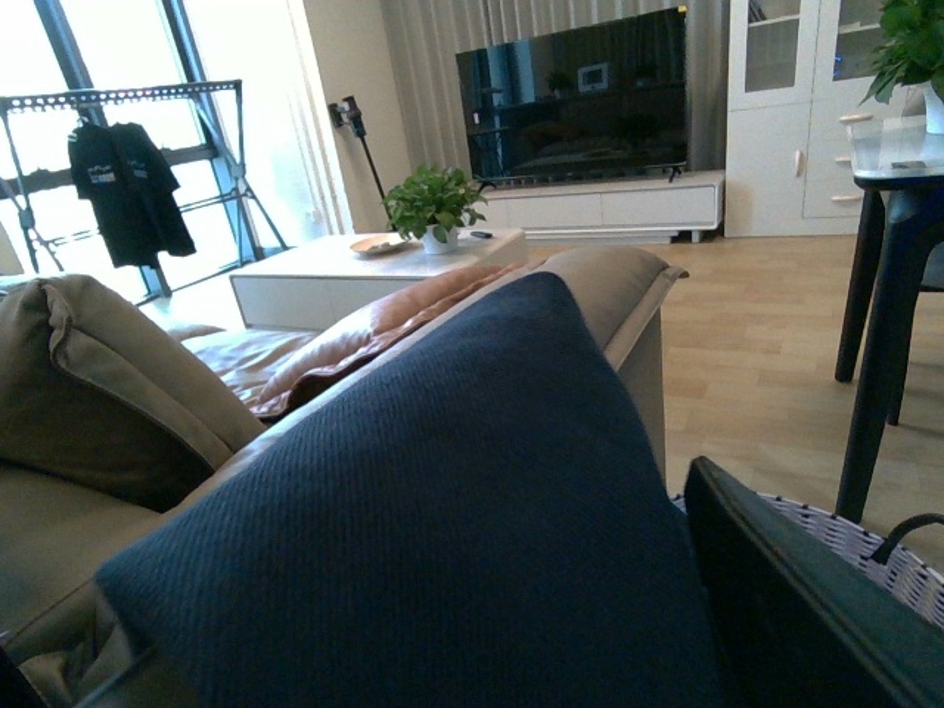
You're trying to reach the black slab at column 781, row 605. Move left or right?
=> right
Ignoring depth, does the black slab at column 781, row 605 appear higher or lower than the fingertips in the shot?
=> lower
